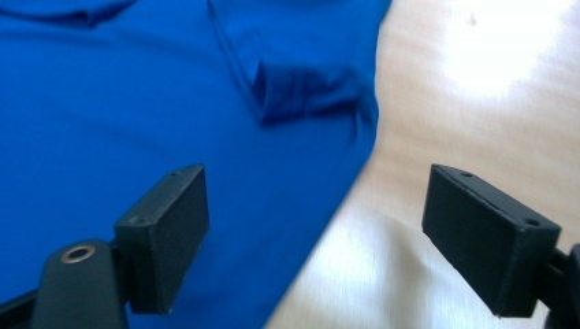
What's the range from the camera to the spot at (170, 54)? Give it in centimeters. 17.6 centimeters.
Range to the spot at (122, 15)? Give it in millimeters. 193 millimeters.
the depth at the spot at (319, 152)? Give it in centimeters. 13.6 centimeters.
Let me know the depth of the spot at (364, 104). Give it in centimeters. 14.7 centimeters.
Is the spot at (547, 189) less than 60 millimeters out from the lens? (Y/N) N.
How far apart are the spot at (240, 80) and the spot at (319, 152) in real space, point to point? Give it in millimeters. 62 millimeters.
